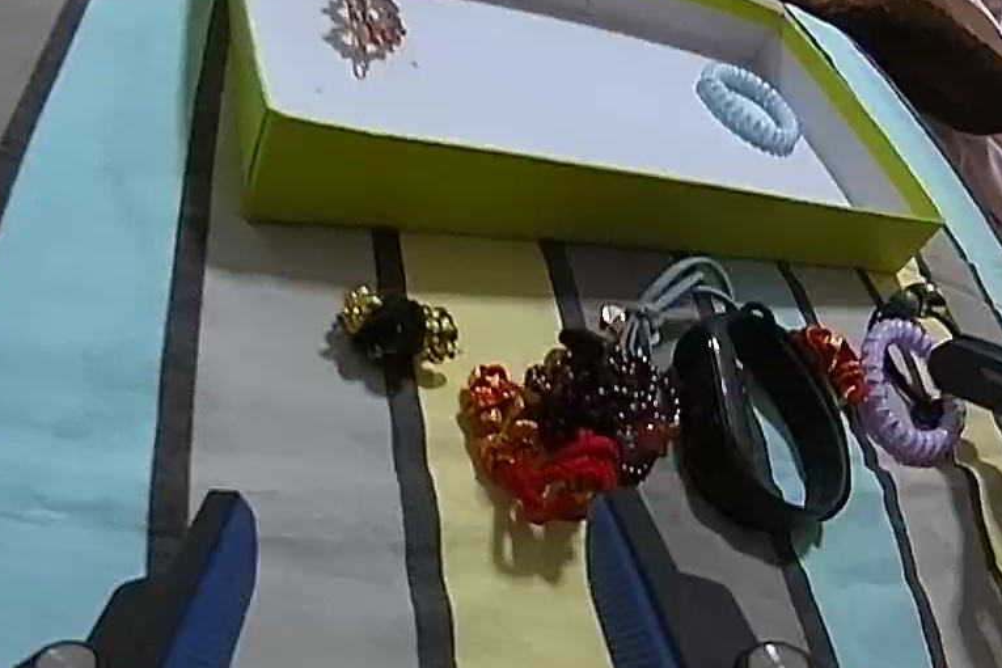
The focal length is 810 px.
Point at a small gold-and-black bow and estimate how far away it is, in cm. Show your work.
Location: (397, 328)
Edge pixels: (337, 316), (457, 356)
Size in the image = √((457 - 337)² + (356 - 316)²) = 126 px
Physical size ≈ 2.9 cm
Distance = focal length · physical size / size in the image = 810 · 2.9 / 126 = 18.6 cm
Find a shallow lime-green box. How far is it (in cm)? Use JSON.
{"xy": [561, 187], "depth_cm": 21.5}
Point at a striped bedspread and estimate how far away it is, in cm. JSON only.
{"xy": [11, 318], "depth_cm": 15.9}
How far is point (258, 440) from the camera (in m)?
0.163
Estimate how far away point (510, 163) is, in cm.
20.3
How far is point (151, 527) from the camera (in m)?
0.142
